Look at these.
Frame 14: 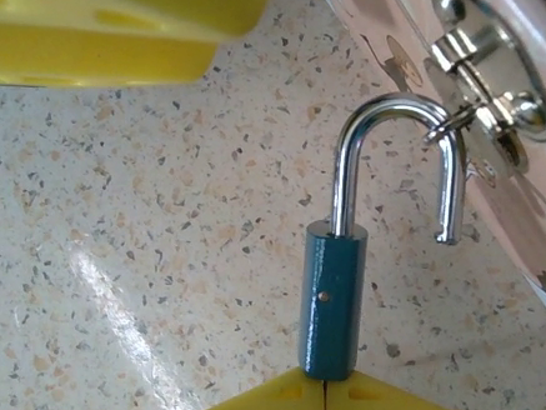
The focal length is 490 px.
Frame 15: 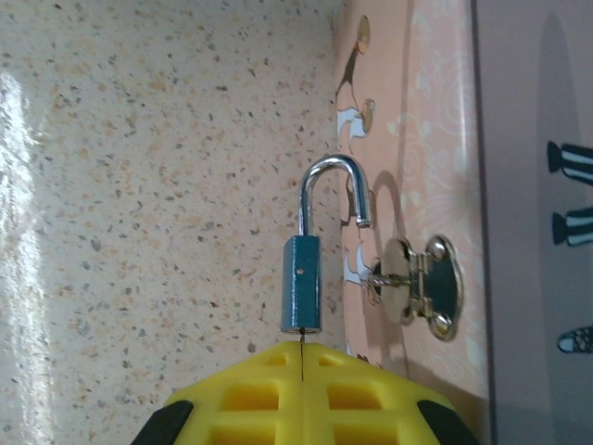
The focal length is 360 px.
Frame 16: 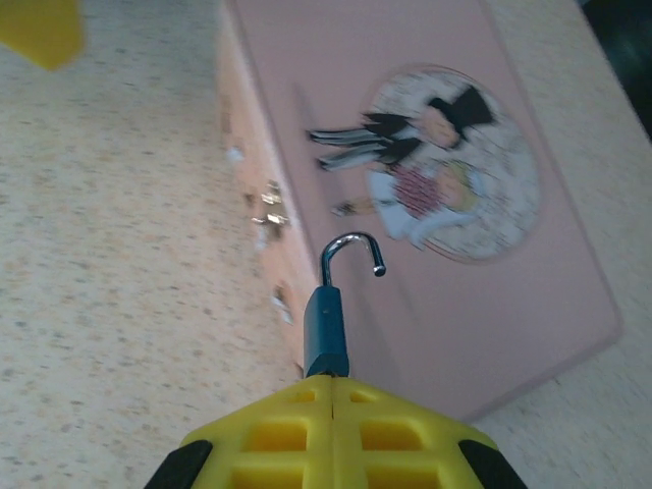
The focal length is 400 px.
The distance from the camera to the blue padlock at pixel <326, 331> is 9.4 centimeters.
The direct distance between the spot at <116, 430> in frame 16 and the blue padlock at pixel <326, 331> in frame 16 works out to 17.0 centimeters.
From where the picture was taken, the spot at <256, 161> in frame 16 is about 20.6 centimeters away.
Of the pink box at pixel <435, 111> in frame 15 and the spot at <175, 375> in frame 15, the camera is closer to the pink box at pixel <435, 111> in frame 15.
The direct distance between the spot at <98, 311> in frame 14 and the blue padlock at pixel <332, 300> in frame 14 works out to 8.8 centimeters.
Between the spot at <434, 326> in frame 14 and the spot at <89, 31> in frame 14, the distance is 10.7 centimeters.
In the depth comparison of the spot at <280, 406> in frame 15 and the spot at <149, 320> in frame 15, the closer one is the spot at <280, 406> in frame 15.
